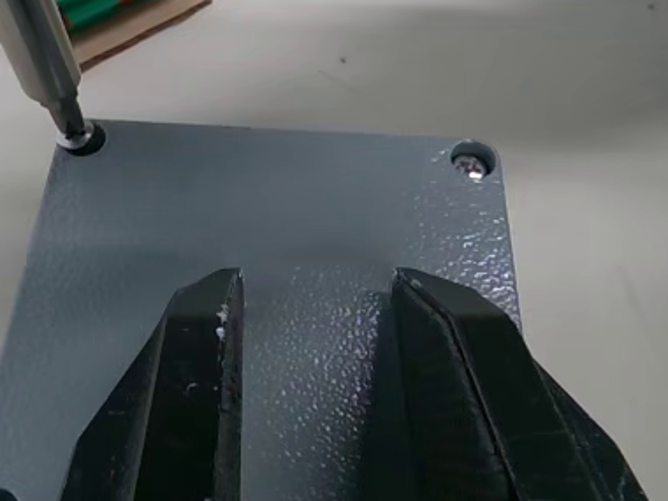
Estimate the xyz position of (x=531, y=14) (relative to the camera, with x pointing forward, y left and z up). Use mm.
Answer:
(223, -61, 74)

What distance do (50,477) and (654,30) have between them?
0.22 m

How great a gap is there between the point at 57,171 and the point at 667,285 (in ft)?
0.47

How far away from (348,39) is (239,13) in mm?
34

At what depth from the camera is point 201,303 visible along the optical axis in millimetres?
83

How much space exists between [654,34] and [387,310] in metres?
0.17

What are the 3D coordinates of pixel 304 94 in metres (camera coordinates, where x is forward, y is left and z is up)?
(0.194, 0.008, 0.044)

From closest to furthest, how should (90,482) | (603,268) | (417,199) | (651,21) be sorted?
(90,482) → (417,199) → (603,268) → (651,21)

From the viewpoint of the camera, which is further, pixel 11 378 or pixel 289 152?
pixel 289 152

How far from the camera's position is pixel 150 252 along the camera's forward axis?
10.4 centimetres

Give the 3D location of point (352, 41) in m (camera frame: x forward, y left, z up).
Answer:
(0.207, -0.005, 0.062)

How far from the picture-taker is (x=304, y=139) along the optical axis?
0.12 meters

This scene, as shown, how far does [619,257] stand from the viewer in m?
0.18

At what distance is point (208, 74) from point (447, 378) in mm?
141

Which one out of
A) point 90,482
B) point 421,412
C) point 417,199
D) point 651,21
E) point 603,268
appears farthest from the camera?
point 651,21

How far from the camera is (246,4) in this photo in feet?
0.69

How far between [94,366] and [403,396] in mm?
43

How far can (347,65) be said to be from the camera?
7.92 inches

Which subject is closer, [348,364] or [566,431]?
[566,431]

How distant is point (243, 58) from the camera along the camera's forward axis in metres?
0.20

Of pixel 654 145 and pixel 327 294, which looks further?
pixel 654 145

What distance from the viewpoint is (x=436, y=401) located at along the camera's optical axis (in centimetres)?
8.2

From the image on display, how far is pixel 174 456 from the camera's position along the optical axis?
6.0cm
